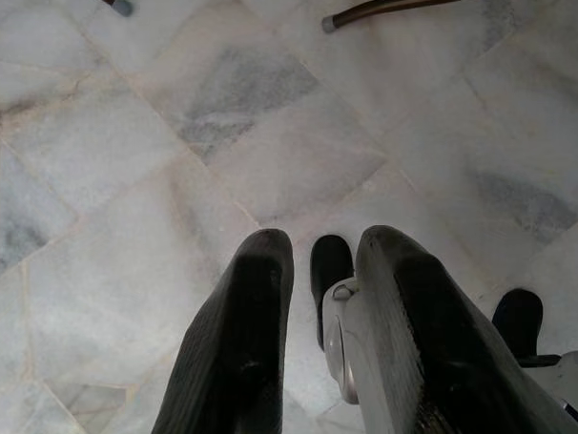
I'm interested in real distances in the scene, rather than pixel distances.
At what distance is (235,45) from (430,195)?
444 millimetres

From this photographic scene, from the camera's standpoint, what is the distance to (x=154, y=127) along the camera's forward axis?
69.8 centimetres

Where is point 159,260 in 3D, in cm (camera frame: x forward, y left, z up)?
(68.5, 23.0, -7.8)

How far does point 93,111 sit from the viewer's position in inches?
27.81

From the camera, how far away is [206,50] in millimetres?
700

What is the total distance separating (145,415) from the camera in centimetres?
67.2

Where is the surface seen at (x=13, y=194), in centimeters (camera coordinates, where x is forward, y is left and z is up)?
(70.6, 50.6, 4.2)

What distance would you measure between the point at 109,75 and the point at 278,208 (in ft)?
1.320

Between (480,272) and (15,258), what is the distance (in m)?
0.829

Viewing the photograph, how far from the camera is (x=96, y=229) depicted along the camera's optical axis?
0.694 meters

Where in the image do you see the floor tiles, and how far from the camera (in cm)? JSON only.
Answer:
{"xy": [227, 111], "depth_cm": 69.1}

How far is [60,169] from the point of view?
70.4 centimetres

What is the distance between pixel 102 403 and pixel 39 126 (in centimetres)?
51.6

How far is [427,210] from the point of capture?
66.0cm

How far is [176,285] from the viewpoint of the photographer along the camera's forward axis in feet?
2.234
